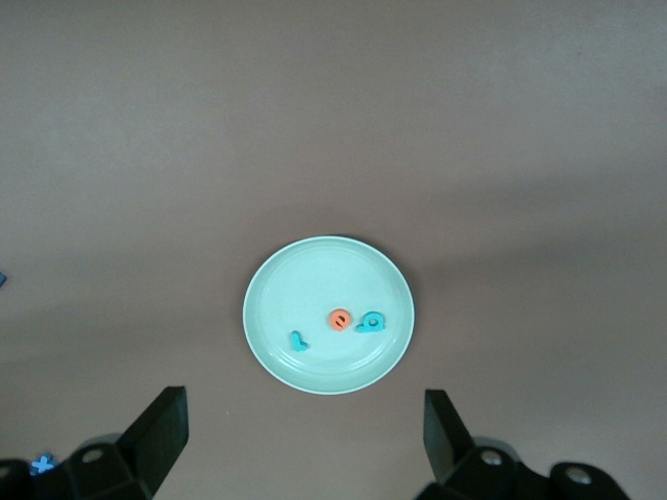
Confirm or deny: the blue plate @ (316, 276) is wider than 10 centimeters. Yes
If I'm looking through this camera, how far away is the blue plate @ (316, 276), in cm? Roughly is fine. Roughly 47 centimeters
